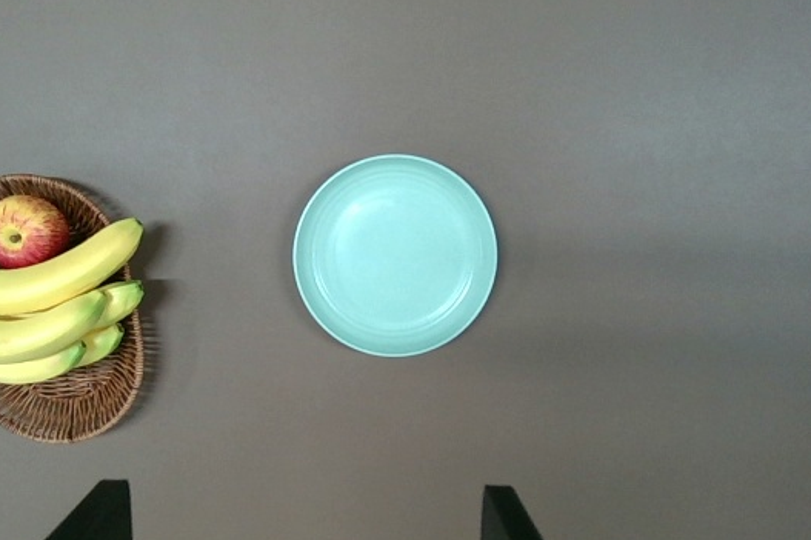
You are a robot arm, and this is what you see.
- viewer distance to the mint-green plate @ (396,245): 24 inches
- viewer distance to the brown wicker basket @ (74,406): 25 inches
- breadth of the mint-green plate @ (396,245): 8 inches
